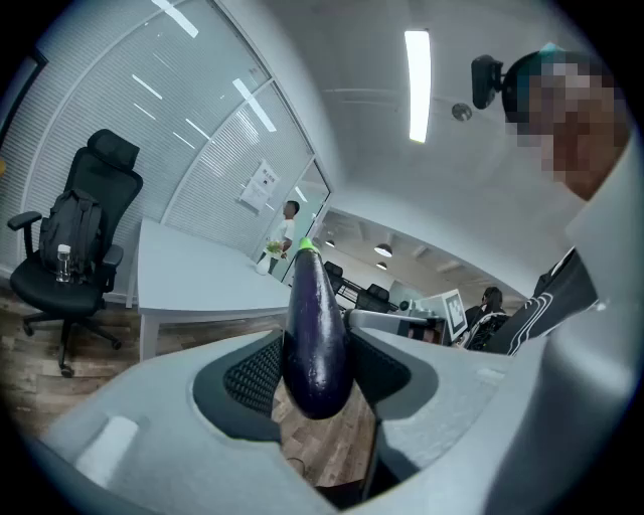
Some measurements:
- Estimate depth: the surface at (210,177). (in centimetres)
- 106 cm
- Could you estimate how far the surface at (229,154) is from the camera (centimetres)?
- 110 cm
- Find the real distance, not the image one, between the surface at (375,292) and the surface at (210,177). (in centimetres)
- 242 cm
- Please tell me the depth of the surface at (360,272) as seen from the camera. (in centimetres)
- 556 cm
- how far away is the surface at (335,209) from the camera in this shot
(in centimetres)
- 295 cm
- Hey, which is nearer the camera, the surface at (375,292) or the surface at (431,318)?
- the surface at (431,318)
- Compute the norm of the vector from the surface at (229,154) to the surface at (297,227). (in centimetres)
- 161 cm
